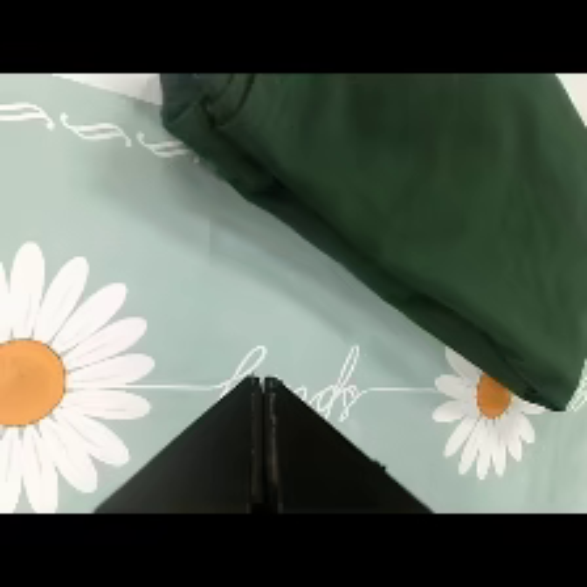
Let me know the depth of the point at (310, 231).
A: 1500 mm
B: 332 mm
C: 549 mm
D: 907 mm
B
Could you check if the point at (27, 189) is closer to the camera than 600 mm?
A: No
B: Yes
B
How far from the camera would you say the point at (465, 478) is?
A: 88 mm
B: 149 mm
C: 424 mm
D: 251 mm
C
